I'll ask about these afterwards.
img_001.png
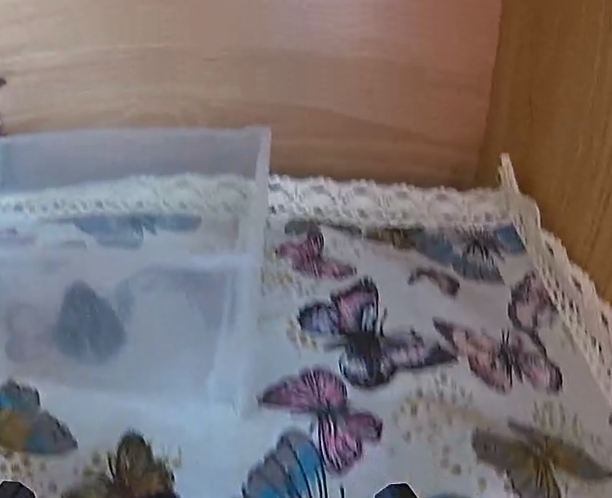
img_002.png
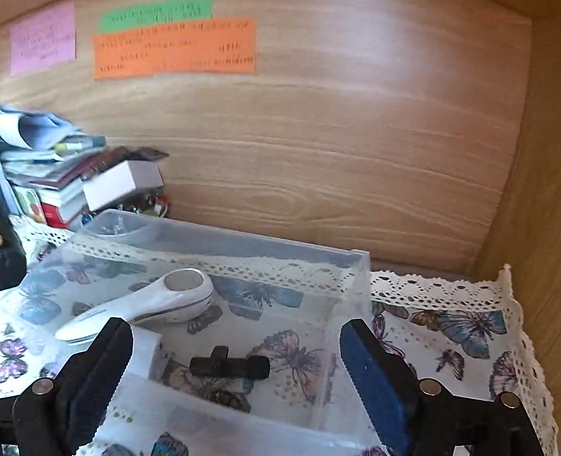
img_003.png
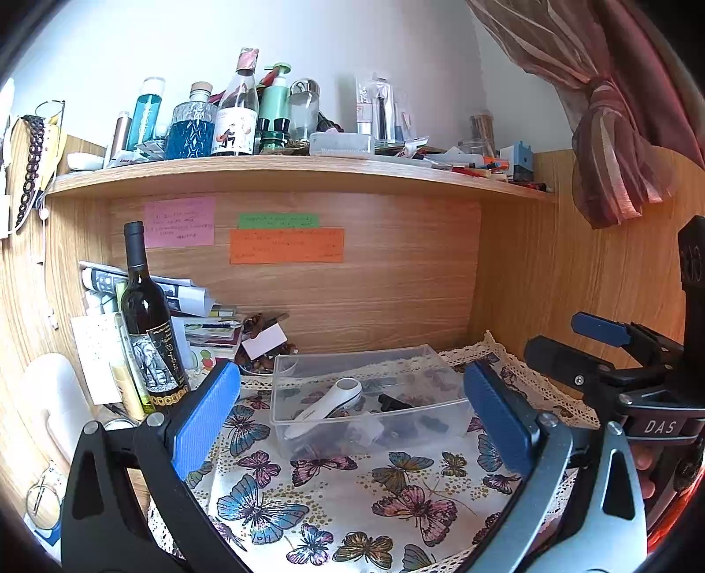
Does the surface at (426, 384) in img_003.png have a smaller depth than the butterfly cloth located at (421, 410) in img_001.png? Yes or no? no
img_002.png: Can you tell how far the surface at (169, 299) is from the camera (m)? 0.237
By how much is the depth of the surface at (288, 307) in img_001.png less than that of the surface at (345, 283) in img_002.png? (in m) 0.041
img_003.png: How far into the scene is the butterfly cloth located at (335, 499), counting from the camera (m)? 0.225
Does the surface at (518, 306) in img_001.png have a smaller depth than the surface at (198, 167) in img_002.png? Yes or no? yes
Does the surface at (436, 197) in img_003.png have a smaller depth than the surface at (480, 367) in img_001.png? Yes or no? no
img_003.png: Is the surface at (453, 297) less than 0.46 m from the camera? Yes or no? no
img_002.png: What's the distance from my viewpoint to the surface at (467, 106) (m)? 0.277
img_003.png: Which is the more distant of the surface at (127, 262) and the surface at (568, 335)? surface at (568, 335)
